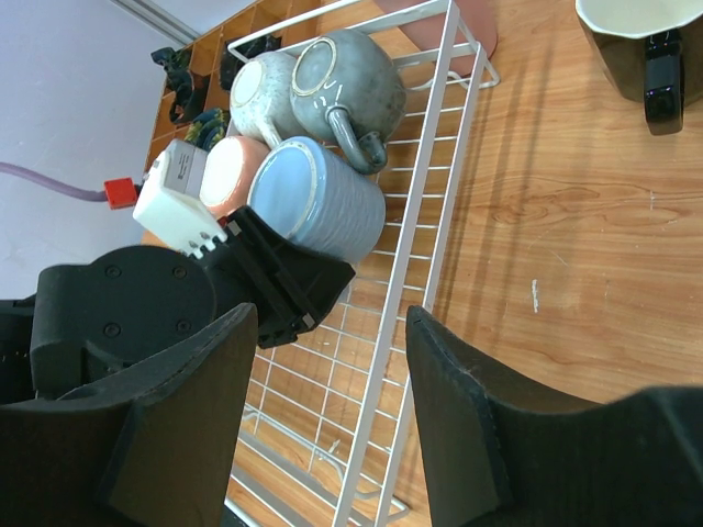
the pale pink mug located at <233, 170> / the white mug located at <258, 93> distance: 8 centimeters.
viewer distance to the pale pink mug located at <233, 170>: 40 centimeters.
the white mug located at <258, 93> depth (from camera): 41 centimeters.
